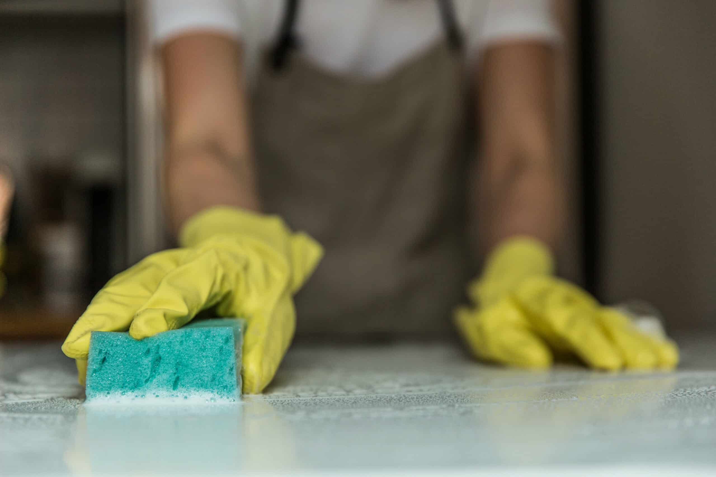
> What is the depth value of the yellow rubber glove seen at x=210, y=280 (centimetres)? Just the number.
62.6
> How far back from the lens is the teal sponge seen at x=168, y=364 (centimetres)? Just the number.
57.5
> How far are the yellow rubber glove seen at x=210, y=280 and the teal sponge seen at x=168, y=364 from each other (centimetres)? Just the number.
7.0
> So is pixel x=148, y=335 further from the camera than 90 centimeters, would you say?
Nope.
> Pixel x=276, y=275 and pixel x=107, y=349: which is further from the camera?
pixel x=276, y=275
> the depth at pixel x=277, y=277 (centimetres)? Just the number.
69.9
